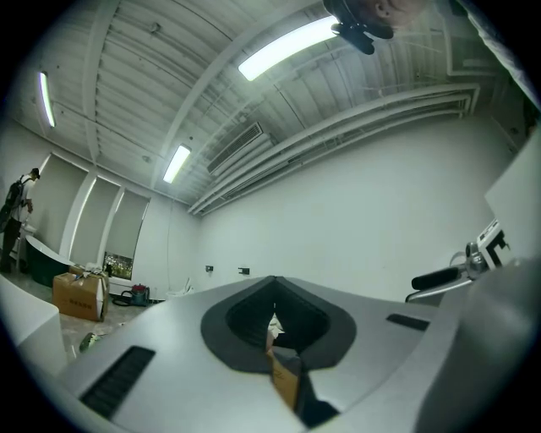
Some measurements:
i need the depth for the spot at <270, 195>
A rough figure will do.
approximately 202 cm

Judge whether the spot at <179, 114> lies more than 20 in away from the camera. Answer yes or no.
yes

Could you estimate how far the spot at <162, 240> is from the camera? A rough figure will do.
approximately 259 cm

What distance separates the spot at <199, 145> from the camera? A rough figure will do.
approximately 178 cm

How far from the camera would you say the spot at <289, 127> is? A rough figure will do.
approximately 160 cm

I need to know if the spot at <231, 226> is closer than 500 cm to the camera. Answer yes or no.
yes

